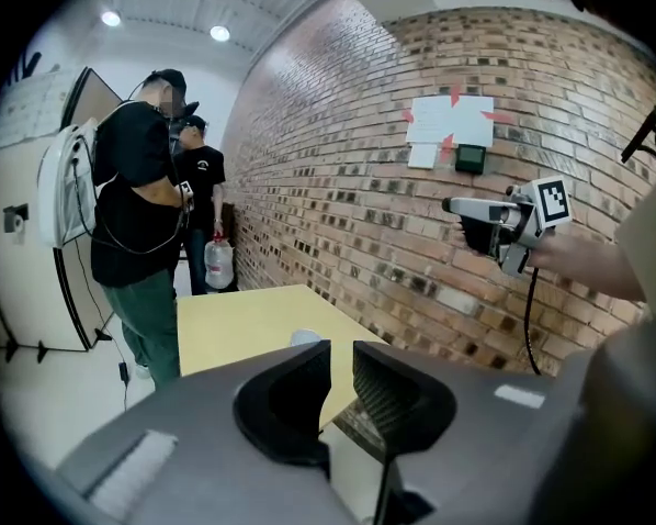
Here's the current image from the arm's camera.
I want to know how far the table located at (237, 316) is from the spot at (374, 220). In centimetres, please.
Estimated: 61.7 centimetres.
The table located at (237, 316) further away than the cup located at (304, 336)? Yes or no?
yes
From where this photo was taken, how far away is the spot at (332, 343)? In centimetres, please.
Depth: 52.6 centimetres.
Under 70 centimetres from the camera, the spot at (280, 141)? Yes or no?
no
